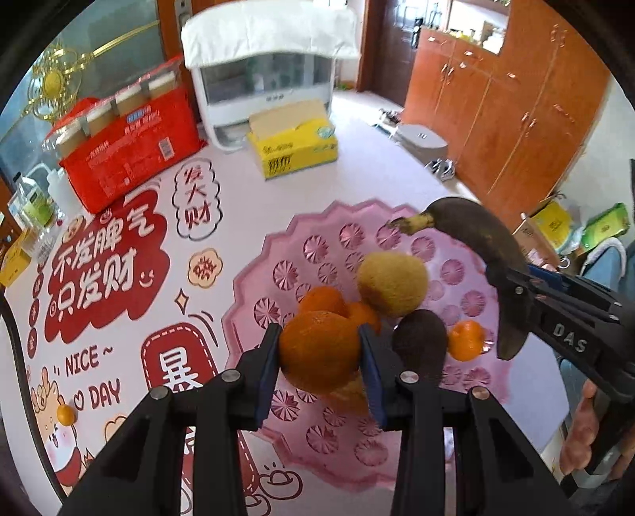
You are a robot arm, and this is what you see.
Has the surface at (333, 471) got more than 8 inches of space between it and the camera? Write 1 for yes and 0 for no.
0
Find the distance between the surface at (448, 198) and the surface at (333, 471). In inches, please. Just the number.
8.5
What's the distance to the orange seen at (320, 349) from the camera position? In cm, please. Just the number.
9.4
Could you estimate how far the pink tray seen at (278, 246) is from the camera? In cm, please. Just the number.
23.2
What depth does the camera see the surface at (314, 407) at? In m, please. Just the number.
0.189
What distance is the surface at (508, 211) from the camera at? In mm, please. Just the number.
1240
